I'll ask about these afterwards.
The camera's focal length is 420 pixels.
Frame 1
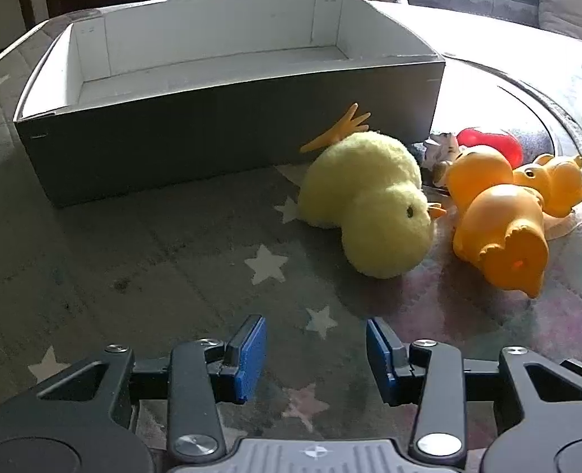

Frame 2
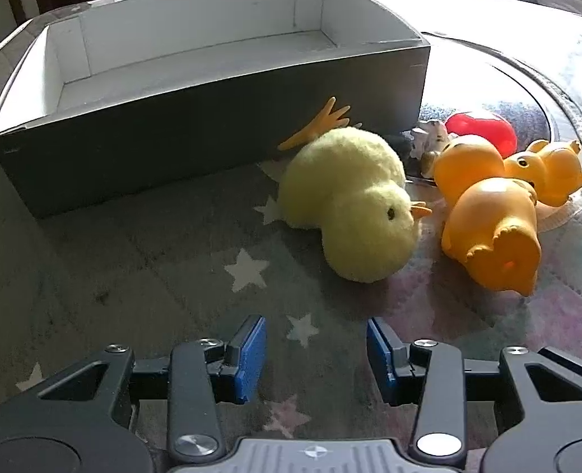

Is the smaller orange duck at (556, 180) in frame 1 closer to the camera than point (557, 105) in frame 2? Yes
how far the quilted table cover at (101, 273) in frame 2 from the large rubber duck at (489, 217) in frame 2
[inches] 8.0 inches
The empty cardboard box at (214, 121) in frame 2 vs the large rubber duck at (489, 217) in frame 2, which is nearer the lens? The large rubber duck
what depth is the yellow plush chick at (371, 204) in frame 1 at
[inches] 7.6 inches
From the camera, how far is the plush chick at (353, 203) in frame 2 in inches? 7.2 inches
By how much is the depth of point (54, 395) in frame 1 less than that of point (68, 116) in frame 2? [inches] 4.7 inches
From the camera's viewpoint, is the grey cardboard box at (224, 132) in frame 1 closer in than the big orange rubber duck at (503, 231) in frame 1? No
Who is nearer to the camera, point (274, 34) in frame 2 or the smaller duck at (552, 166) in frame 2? The smaller duck at (552, 166) in frame 2
